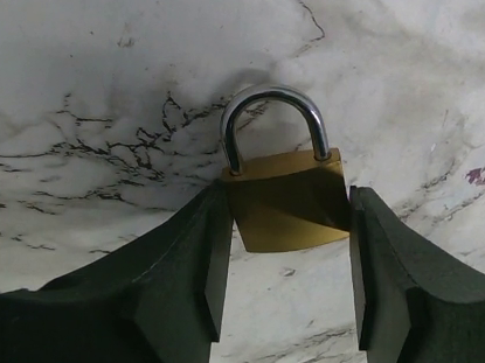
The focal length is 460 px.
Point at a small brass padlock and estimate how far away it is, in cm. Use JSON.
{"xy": [288, 197], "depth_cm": 14.2}
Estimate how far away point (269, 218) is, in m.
0.14
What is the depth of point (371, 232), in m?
0.11
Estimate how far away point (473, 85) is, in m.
0.18
